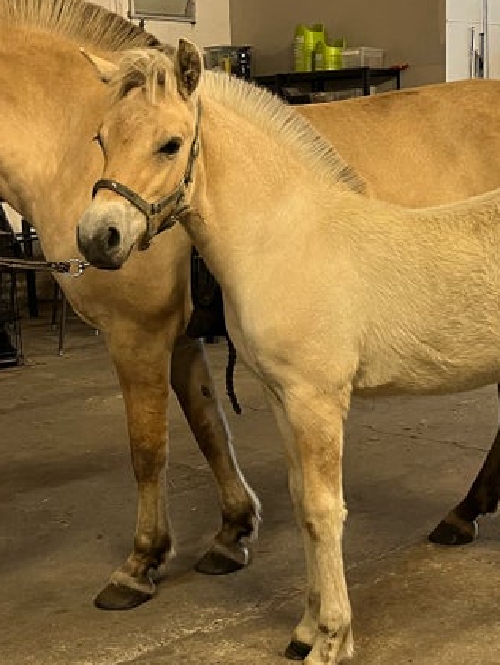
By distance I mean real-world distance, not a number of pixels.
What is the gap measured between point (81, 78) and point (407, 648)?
181cm

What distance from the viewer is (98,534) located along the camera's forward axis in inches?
142

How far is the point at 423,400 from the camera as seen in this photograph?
16.8ft

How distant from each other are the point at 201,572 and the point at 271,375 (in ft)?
3.61

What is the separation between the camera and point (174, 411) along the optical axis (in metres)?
5.13

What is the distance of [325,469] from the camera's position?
239cm

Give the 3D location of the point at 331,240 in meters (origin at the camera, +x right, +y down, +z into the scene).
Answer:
(0.20, -0.22, 2.40)

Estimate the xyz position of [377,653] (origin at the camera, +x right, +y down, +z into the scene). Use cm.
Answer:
(34, 85, 260)

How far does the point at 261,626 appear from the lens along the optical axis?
282 centimetres

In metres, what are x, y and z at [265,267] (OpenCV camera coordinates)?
(0.04, -0.15, 2.35)

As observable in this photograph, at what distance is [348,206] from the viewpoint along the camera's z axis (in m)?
2.46

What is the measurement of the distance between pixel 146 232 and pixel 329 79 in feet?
21.7

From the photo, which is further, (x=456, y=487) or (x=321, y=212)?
(x=456, y=487)

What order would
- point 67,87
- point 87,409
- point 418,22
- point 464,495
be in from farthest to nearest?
point 418,22, point 87,409, point 464,495, point 67,87

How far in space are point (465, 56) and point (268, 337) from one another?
21.4 feet

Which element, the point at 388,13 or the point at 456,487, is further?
the point at 388,13

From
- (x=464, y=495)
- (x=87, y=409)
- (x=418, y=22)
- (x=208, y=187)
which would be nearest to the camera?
(x=208, y=187)

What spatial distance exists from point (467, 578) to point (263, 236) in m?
1.36

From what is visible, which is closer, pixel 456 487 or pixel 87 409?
pixel 456 487

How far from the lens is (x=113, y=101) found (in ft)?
7.32

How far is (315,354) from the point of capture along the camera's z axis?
7.66 ft

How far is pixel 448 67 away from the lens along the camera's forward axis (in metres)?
8.06

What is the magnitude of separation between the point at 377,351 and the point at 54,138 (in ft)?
3.75
